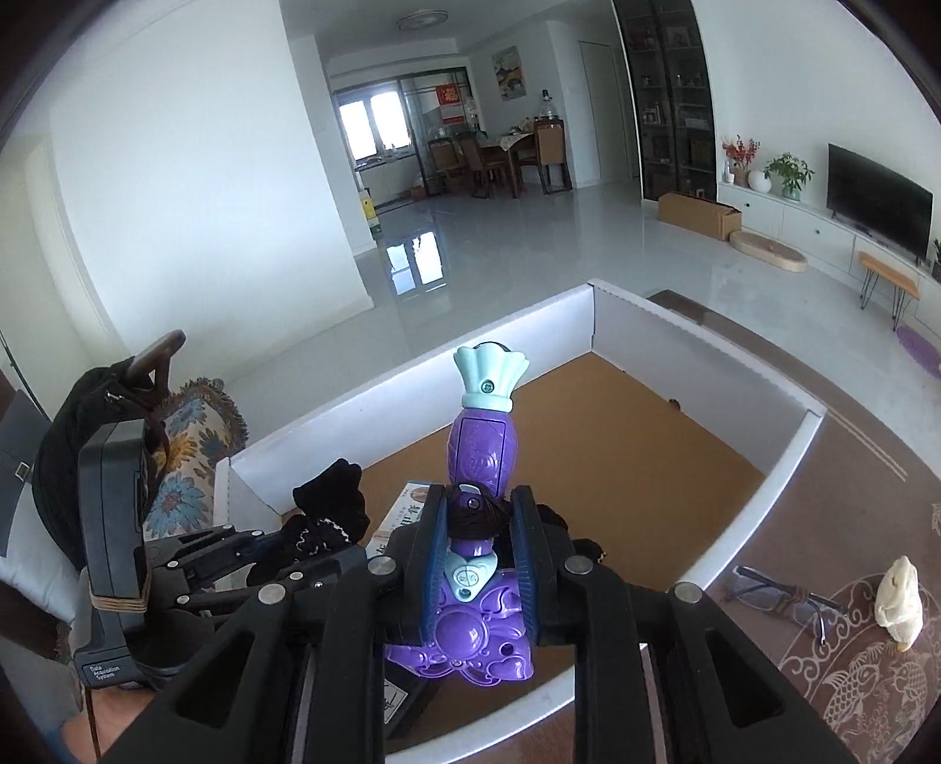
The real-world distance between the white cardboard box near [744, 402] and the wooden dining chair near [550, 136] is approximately 4186 millimetres.
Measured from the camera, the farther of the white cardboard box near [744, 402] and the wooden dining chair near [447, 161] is the wooden dining chair.
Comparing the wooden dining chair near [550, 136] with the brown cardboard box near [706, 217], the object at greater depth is the wooden dining chair.
